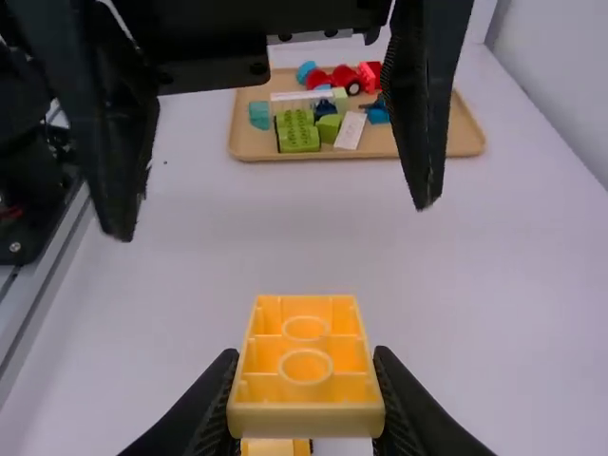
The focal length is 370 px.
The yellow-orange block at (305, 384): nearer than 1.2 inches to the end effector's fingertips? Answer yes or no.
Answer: yes
